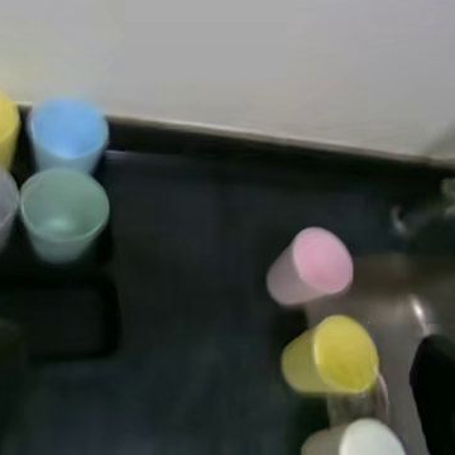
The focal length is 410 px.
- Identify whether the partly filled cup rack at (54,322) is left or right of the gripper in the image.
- Left
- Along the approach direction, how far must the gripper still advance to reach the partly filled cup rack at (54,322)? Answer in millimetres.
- 243 mm
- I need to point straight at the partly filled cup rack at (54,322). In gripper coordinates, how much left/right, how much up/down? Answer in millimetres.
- Left: 158 mm, down: 193 mm
